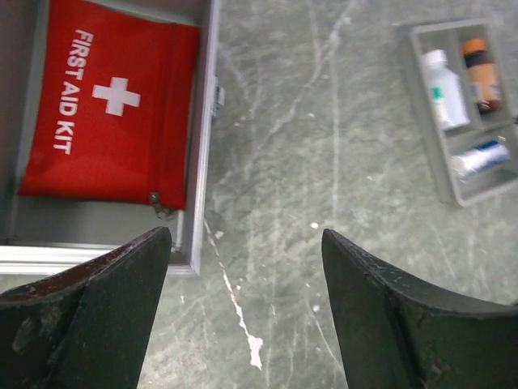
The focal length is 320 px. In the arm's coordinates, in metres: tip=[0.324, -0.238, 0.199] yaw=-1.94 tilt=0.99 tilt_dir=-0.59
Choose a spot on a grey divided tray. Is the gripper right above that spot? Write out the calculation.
Grey divided tray: pixel (422, 38)
Going straight down, the gripper lands at: (204, 230)
Error right in the picture ≈ 0.269 m
Error up in the picture ≈ 0.245 m
Picture right, in the arm's axes = (cos(yaw), sin(yaw)) = (cos(-1.94), sin(-1.94)) = (-0.361, -0.933)
Picture up, in the arm's axes = (-sin(yaw), cos(yaw)) = (0.933, -0.361)
Move = error right · picture right + error up · picture up = 0.269 · (-0.361, -0.933) + 0.245 · (0.933, -0.361) = (0.131, -0.339) m
Goal = tip + move = (0.324, -0.238) + (0.131, -0.339) = (0.455, -0.577) m
Length of the move = √(0.131² + (-0.339)²) = 0.363 m
Lined up (within 0.02 m)? 0.363 ≥ 0.02, so no
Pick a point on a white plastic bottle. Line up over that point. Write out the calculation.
White plastic bottle: pixel (445, 89)
Going straight down, the gripper lands at: (204, 230)
Error right in the picture ≈ 0.287 m
Error up in the picture ≈ 0.172 m
Picture right, in the arm's axes = (cos(yaw), sin(yaw)) = (cos(-1.94), sin(-1.94)) = (-0.361, -0.933)
Picture up, in the arm's axes = (-sin(yaw), cos(yaw)) = (0.933, -0.361)
Move = error right · picture right + error up · picture up = 0.287 · (-0.361, -0.933) + 0.172 · (0.933, -0.361) = (0.057, -0.330) m
Goal = tip + move = (0.324, -0.238) + (0.057, -0.330) = (0.381, -0.568) m
Length of the move = √(0.057² + (-0.330)²) = 0.335 m
Already lined up (within 0.02 m)? 0.335 ≥ 0.02, so no
